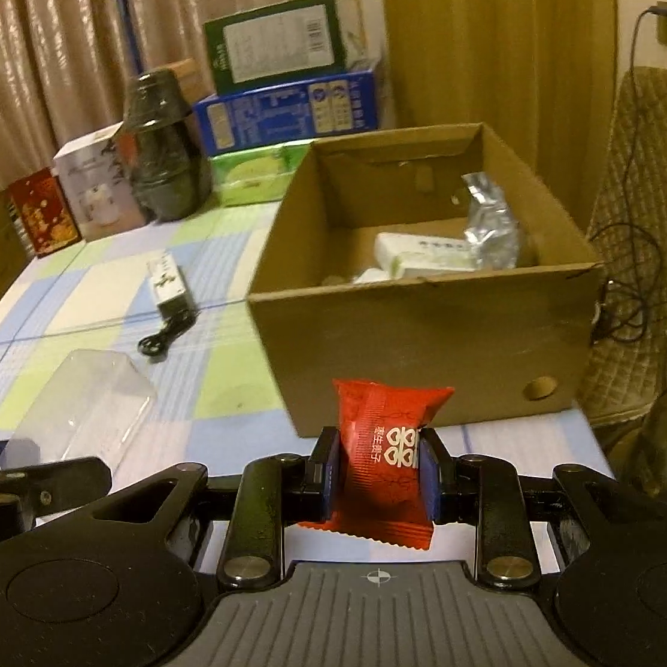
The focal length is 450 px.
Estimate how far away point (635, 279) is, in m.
0.74
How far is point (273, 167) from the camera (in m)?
0.63
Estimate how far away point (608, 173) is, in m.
0.78
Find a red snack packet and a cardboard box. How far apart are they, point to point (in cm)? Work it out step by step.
Red snack packet: pixel (380, 420), depth ≈ 13.6 cm
Cardboard box: pixel (343, 102), depth ≈ 56.6 cm
Gap across the image ≈ 34.9 cm
Depth gap = 56.6 - 13.6 = 43.0 cm
Straight-line distance = sqrt(gap across the image^2 + depth gap^2) = sqrt(34.9^2 + 43.0^2) = 55.4 cm
